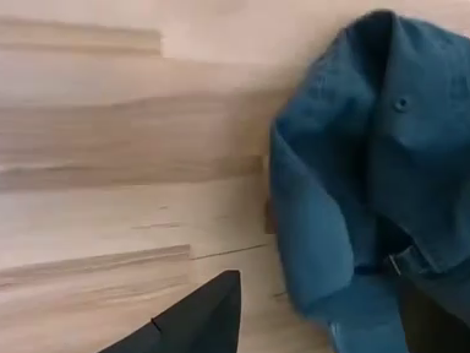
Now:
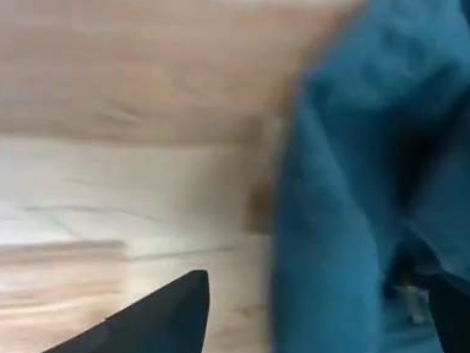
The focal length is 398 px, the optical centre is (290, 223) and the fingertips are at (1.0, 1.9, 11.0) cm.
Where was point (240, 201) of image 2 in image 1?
[259, 212]
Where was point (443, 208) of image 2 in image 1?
[385, 189]
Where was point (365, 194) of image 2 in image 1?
[336, 191]
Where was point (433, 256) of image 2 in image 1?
[397, 226]
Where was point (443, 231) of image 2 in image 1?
[393, 205]
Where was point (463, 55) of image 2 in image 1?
[359, 92]
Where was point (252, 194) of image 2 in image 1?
[265, 206]
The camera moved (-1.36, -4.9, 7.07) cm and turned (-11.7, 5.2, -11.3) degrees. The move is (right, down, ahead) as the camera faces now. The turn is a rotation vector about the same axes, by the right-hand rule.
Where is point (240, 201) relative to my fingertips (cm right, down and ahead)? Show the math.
Match in image 1: (259, 212)
Lens distortion: small
With the camera's turn undone = (259, 212) rotated by (11.7, -5.2, 11.3) degrees = (232, 119)
Parallax in y = 119 - 201 = -82 px
Pixels from centre = 119 - 223 = -104 px
Depth = (focal length · move down - pixels from centre · move ahead) / parallax = (398 · (-4.9) - (-104) · 7.07) / (-82) = (-1950.2 - (-735.28)) / (-82) = -1214.92 / (-82) = 14.8 cm
Right of the camera = (x - centre x) · depth / focal length = (240 - 290) · 14.8 / 398 = -1.9 cm
Down from the camera = (y - centre y) · depth / focal length = (201 - 223) · 14.8 / 398 = -0.8 cm
Offset = (right, down, depth) - fingertips = (-1.9, -0.8, 14.8) - (1.0, 1.9, 11.0) = (-2.9, -2.7, 3.8) cm
Would closing now pinch that exact spot? no
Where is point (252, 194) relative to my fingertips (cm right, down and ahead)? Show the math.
Match in image 1: (265, 206)
Lens distortion: small
With the camera's turn undone = (265, 206) rotated by (11.7, -5.2, 11.3) degrees = (239, 114)
Parallax in y = 114 - 194 = -80 px
Pixels from centre = 114 - 223 = -109 px
Depth = (focal length · move down - pixels from centre · move ahead) / parallax = (398 · (-4.9) - (-109) · 7.07) / (-80) = (-1950.2 - (-770.63)) / (-80) = -1179.57 / (-80) = 14.7 cm
Right of the camera = (x - centre x) · depth / focal length = (252 - 290) · 14.7 / 398 = -1.4 cm
Down from the camera = (y - centre y) · depth / focal length = (194 - 223) · 14.7 / 398 = -1.1 cm
Offset = (right, down, depth) - fingertips = (-1.4, -1.1, 14.7) - (1.0, 1.9, 11.0) = (-2.4, -3.0, 3.7) cm
Would closing now pinch that exact spot? no
